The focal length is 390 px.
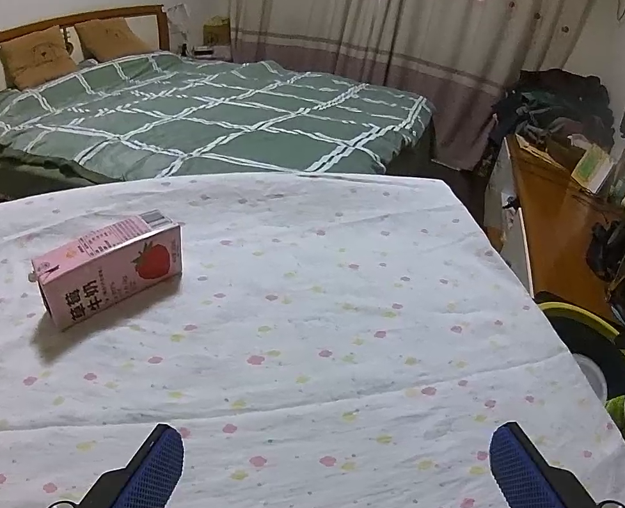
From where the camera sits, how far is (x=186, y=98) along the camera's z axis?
5.071 ft

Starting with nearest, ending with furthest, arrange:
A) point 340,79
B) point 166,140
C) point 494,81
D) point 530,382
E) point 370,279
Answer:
point 530,382 < point 370,279 < point 166,140 < point 340,79 < point 494,81

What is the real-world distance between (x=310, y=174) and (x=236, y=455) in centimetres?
34.3

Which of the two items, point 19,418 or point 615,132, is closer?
point 19,418

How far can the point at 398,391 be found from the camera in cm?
25.2

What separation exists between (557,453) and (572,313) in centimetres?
30.1

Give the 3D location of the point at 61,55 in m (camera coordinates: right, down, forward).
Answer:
(-1.441, -1.223, 1.729)

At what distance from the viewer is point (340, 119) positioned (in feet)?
4.550

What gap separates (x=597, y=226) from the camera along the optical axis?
0.983 m

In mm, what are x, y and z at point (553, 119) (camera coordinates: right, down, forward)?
(1308, -814, 1810)

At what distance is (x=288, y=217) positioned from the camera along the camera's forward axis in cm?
41.7

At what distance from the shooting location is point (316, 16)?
2.748 meters

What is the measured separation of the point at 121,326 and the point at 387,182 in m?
0.352

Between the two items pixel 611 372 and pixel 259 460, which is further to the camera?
pixel 611 372

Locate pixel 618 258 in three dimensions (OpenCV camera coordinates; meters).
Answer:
(0.744, -0.025, 0.754)

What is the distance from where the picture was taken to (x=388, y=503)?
0.604 ft

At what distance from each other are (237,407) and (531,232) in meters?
0.958

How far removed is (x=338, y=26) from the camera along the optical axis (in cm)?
273.5

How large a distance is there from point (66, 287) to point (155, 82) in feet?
6.352

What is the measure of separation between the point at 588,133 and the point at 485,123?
39.62 inches

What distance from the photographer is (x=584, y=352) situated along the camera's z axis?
0.449 metres

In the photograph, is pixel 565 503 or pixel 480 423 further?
pixel 480 423

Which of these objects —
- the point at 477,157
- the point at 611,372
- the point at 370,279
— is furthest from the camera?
the point at 477,157
